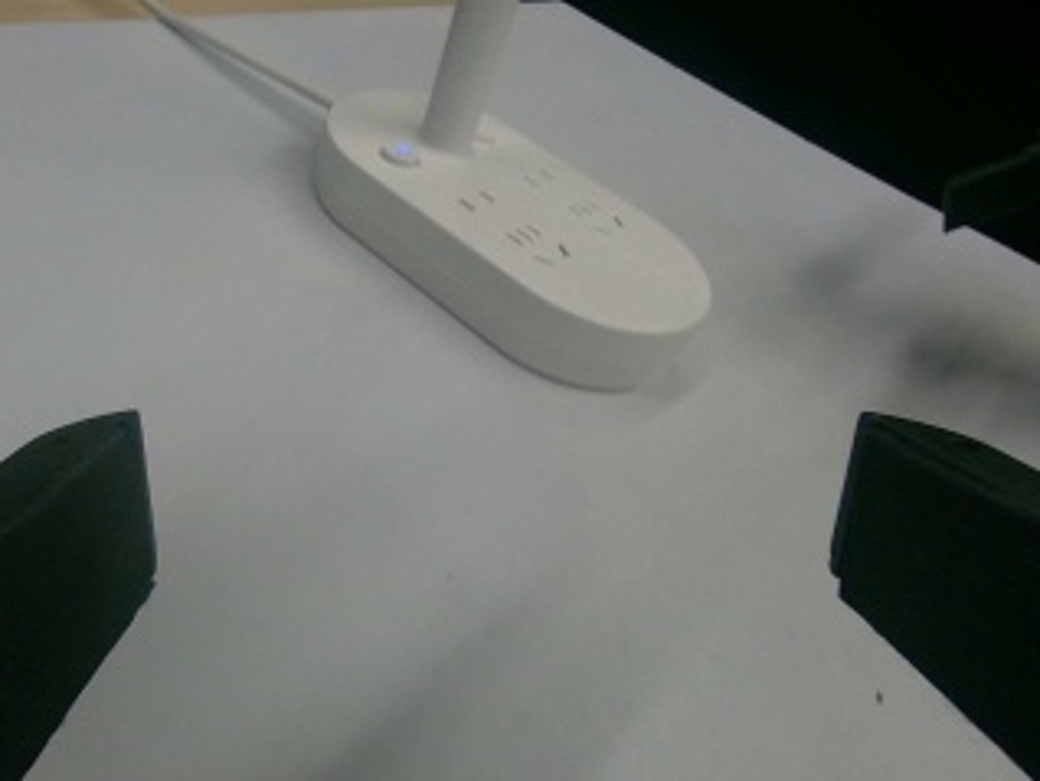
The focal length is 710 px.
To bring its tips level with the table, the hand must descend 8 cm.
